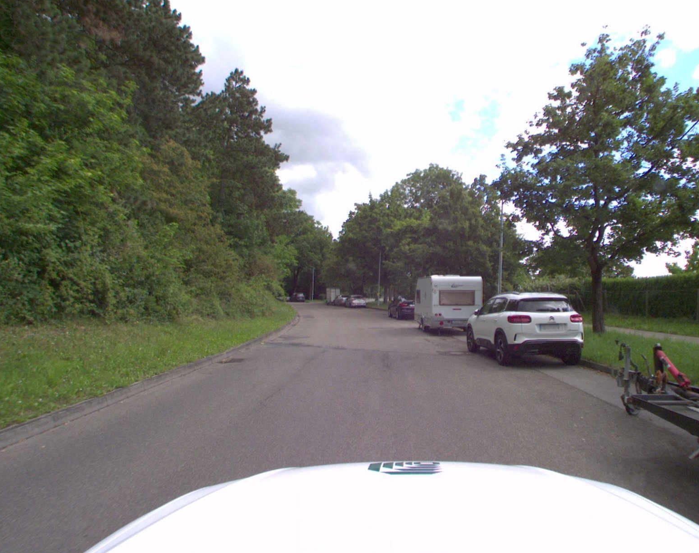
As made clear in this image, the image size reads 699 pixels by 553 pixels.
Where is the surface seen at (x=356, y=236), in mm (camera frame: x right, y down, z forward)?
(1097, -4166, 47756)

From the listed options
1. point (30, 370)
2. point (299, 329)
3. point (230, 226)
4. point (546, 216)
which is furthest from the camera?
point (230, 226)

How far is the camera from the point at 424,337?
55.2ft

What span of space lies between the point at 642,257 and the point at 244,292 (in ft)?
52.3

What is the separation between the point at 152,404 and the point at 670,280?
2305cm

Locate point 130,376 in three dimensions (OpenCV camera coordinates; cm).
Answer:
(-365, 169, 790)

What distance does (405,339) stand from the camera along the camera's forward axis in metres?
16.2

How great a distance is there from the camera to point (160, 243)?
1282 cm

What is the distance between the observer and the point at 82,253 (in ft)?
33.0

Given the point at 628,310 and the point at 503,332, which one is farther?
the point at 628,310

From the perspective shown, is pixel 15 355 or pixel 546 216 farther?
pixel 546 216

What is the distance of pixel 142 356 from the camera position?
9.14 meters

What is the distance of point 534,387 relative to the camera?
7.09m

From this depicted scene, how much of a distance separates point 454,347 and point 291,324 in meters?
12.2

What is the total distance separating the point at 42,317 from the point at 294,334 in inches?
401

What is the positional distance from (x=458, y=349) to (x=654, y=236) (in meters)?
7.45

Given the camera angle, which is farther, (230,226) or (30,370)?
(230,226)

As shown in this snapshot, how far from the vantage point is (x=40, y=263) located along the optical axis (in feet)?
31.6

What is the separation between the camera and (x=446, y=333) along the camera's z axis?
18448 millimetres

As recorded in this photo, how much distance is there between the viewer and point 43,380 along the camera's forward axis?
259 inches

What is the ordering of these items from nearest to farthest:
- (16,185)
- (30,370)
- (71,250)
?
(30,370)
(16,185)
(71,250)

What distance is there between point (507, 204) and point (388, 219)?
32212 mm

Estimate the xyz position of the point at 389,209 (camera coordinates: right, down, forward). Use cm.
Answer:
(488, -756, 5024)
